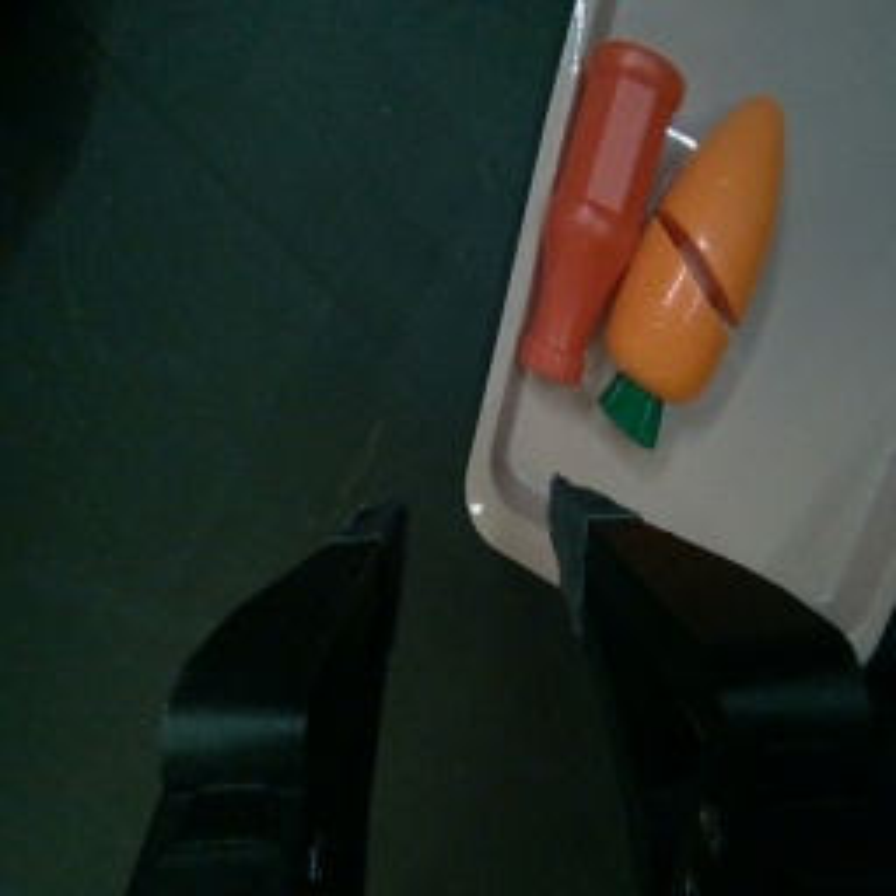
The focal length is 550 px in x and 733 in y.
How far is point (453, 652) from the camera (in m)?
0.214
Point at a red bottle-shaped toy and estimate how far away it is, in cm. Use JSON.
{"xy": [631, 99], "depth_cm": 16.0}
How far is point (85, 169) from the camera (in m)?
0.211
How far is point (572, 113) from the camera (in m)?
0.177
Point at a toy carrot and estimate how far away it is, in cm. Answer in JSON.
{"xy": [691, 278], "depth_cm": 16.1}
